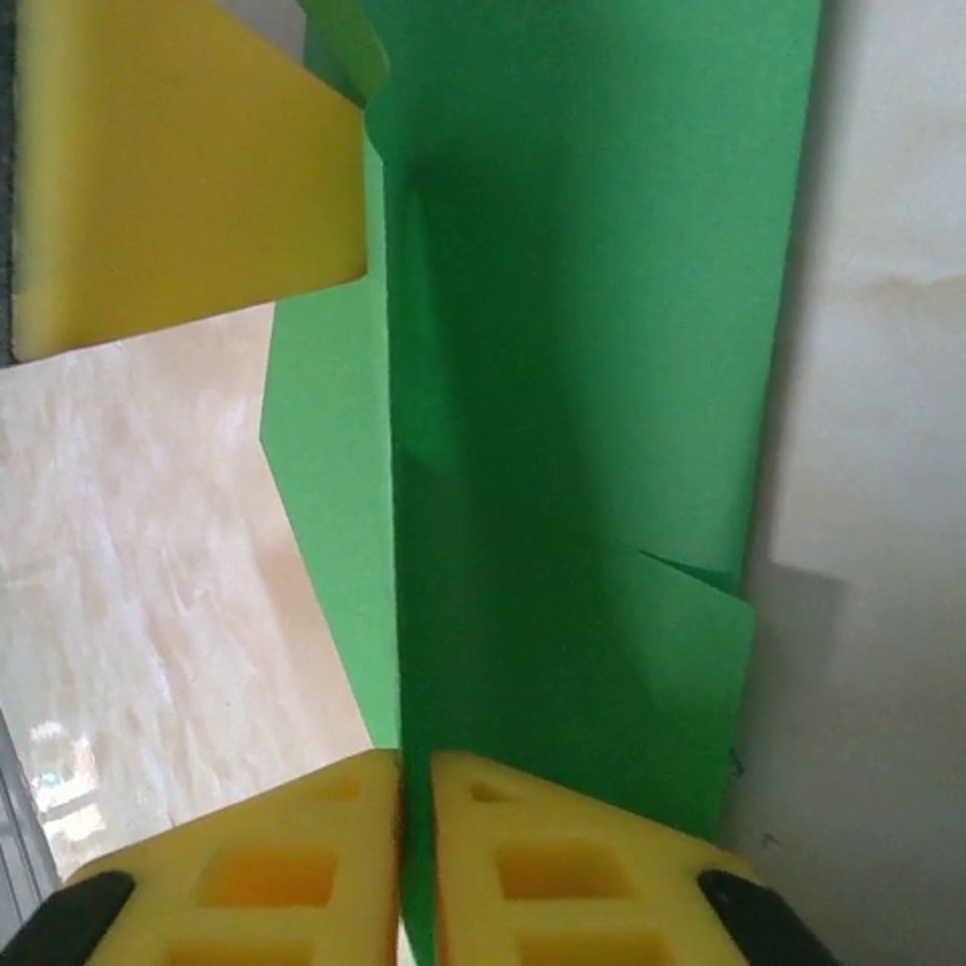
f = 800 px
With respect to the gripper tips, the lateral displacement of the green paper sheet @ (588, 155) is 1.9 cm to the right.
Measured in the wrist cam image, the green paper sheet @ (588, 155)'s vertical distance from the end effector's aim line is 6.8 cm up.
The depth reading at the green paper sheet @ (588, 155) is 8.8 cm.
